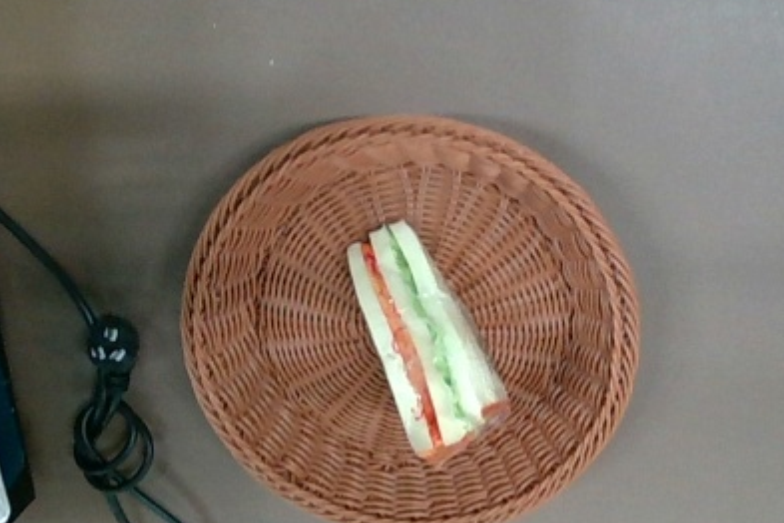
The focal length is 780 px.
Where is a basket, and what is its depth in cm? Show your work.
Location: (569, 380)
Edge pixels: (180, 327), (639, 327)
Span in the image = 639 - 180 = 459 px
Physical span ≈ 29.3 cm
Depth = focal length · physical span / span in the image = 780 · 29.3 / 459 = 49.8 cm
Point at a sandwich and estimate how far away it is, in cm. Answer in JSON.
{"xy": [427, 342], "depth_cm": 45.8}
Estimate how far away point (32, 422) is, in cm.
59.9
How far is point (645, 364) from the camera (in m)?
0.547
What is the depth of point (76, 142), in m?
0.527
